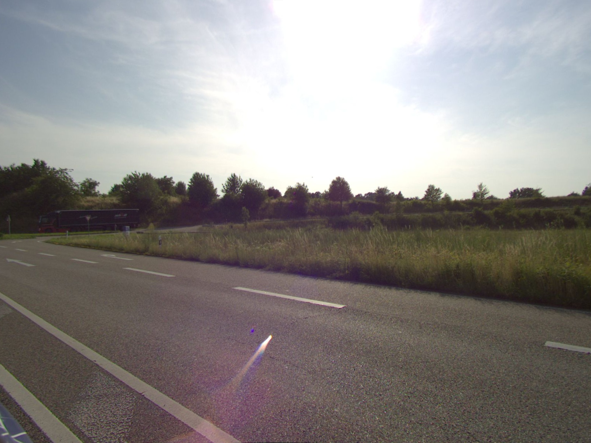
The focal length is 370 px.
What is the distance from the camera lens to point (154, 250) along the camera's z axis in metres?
19.6

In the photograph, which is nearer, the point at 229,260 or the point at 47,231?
the point at 229,260

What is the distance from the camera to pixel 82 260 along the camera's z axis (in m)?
16.2

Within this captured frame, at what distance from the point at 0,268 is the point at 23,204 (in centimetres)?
7009

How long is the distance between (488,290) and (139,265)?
11.8 metres

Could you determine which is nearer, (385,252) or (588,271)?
(588,271)

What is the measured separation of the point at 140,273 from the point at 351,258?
6789mm

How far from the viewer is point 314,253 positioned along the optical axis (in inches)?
483

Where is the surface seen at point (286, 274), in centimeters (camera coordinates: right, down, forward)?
(-29, 163, 1160)

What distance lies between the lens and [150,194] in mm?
78566

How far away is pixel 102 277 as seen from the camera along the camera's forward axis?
10.5 meters

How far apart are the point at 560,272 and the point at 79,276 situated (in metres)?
12.1

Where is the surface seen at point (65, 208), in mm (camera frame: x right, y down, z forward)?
(-44799, -2491, 69867)

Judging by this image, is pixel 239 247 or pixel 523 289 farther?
pixel 239 247

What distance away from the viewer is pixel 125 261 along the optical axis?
53.4 ft

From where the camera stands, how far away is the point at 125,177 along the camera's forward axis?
78175mm

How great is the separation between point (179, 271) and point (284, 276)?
144 inches

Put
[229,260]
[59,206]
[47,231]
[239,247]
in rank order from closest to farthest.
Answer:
[229,260], [239,247], [47,231], [59,206]

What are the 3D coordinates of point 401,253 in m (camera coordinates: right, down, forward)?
(3.28, 0.97, 11.63)

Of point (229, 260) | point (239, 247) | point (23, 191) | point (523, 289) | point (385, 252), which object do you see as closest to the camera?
point (523, 289)

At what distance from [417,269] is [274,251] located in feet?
19.4

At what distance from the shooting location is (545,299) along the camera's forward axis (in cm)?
730

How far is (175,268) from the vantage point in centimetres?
1326
